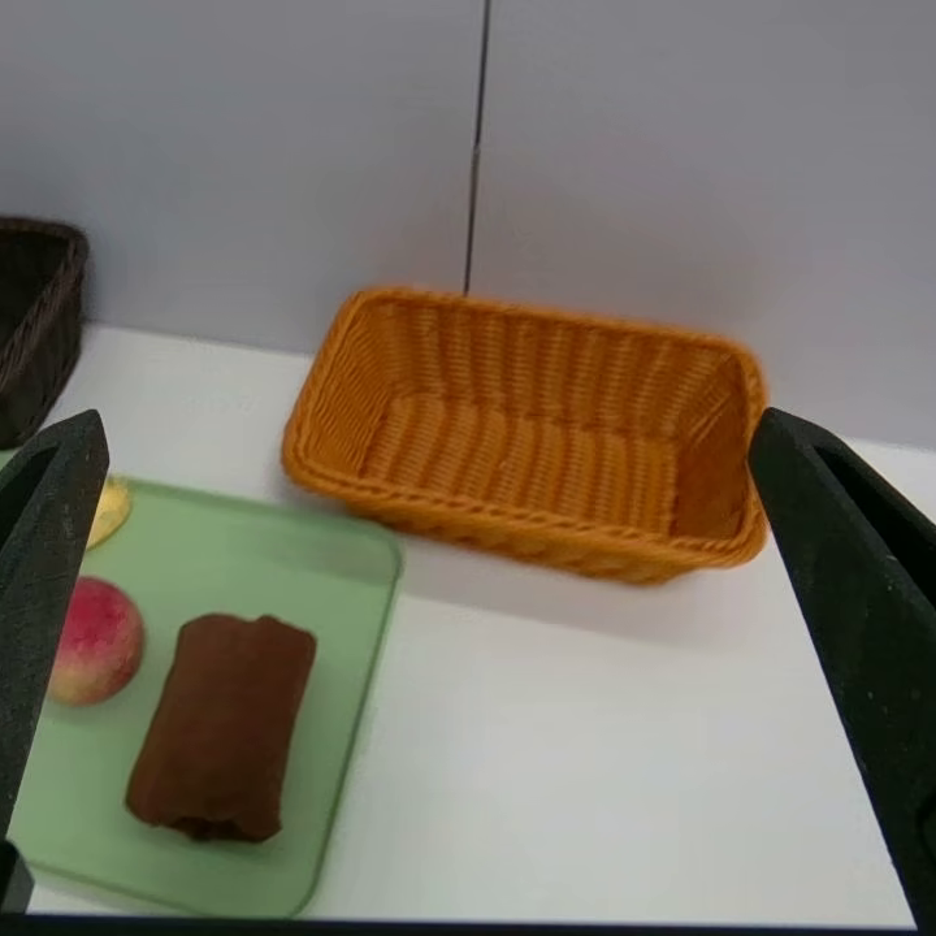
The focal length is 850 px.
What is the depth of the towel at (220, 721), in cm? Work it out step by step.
Physical size ~ 12.1 cm
Edges: (197, 838), (242, 619)
Size in the image = sqrt((242 - 197)**2 + (838 - 619)**2) = 224 px
Distance = focal length * physical size / size in the image = 850 * 12.1 / 224 = 45.9 cm
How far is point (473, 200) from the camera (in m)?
0.553
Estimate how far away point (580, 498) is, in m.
0.597
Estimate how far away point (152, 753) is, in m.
0.456
